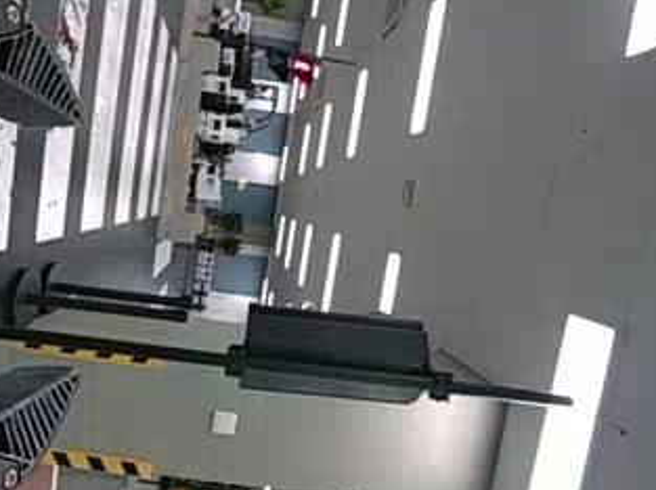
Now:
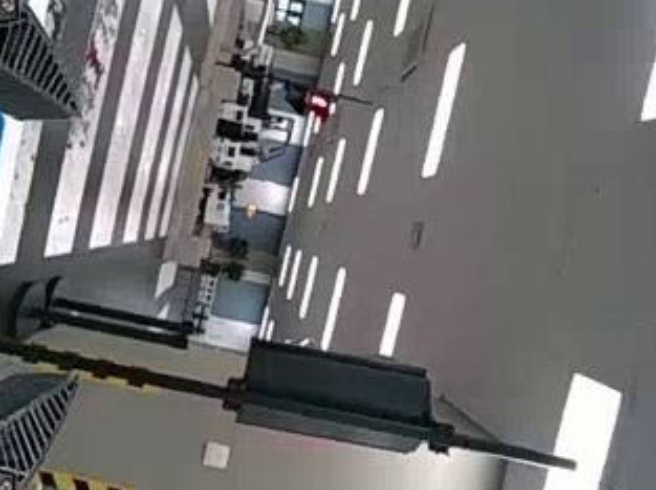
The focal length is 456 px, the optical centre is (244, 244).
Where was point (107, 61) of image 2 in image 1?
[81, 38]
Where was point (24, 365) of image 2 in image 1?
[26, 350]
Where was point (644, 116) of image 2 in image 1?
[630, 50]
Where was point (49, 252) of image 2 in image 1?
[40, 237]
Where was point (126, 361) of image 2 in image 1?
[129, 338]
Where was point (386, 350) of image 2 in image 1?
[385, 309]
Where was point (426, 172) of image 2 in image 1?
[414, 130]
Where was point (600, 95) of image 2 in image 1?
[584, 34]
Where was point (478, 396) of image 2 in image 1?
[477, 346]
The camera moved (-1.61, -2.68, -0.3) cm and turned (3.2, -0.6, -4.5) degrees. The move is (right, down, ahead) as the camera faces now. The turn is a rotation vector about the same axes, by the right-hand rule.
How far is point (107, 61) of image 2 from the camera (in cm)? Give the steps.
In image 1: (81, 38)
Lens distortion: small
Without the rotation = (81, 38) rotated by (-3.2, 0.6, 4.5) degrees = (105, 57)
Disparity in y = 57 - 61 = -4 px, too small to triangulate
Depth ~ 271.4 cm
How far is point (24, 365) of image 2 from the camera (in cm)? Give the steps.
In image 1: (26, 350)
Lens distortion: small
Without the rotation = (26, 350) rotated by (-3.2, 0.6, 4.5) degrees = (20, 359)
Disparity in y = 359 - 365 = -6 px, too small to triangulate
Depth ~ 224.3 cm
